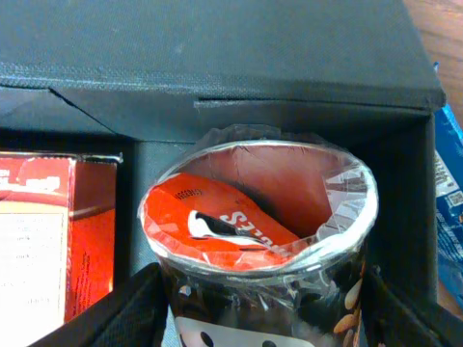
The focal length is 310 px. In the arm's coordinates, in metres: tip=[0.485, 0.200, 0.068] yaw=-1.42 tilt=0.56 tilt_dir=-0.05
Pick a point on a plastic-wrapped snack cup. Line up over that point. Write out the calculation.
Plastic-wrapped snack cup: pixel (258, 231)
Going straight down, the gripper lands at: (259, 287)
Error right in the image ~ -0.002 m
Error up in the image ~ 0.018 m
Image right, in the arm's axes = (cos(yaw), sin(yaw)) = (cos(-1.42), sin(-1.42)) = (0.150, -0.989)
Image up, in the arm's axes = (-sin(yaw), cos(yaw)) = (0.989, 0.150)
Move = error right * image right + error up * image up = -0.002 * (0.150, -0.989) + 0.018 * (0.989, 0.150) = (0.018, 0.005) m
Goal = tip + move = (0.485, 0.200) + (0.018, 0.005) = (0.503, 0.205) m
Distance to move = sqrt(0.018**2 + 0.005**2) = 0.019 m
Lined up already (within 0.02 m)? 0.019 < 0.02, so yes
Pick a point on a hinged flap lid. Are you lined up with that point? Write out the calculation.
Hinged flap lid: pixel (186, 43)
Going straight down, the gripper lands at: (259, 287)
Error right in the image ~ -0.025 m
Error up in the image ~ 0.077 m
Image right, in the arm's axes = (cos(yaw), sin(yaw)) = (cos(-1.42), sin(-1.42)) = (0.150, -0.989)
Image up, in the arm's axes = (-sin(yaw), cos(yaw)) = (0.989, 0.150)
Move = error right * image right + error up * image up = -0.025 * (0.150, -0.989) + 0.077 * (0.989, 0.150) = (0.072, 0.036) m
Goal = tip + move = (0.485, 0.200) + (0.072, 0.036) = (0.557, 0.236) m
Distance to move = sqrt(0.072**2 + 0.036**2) = 0.080 m
Lined up (within 0.02 m)? 0.080 >= 0.02, so no
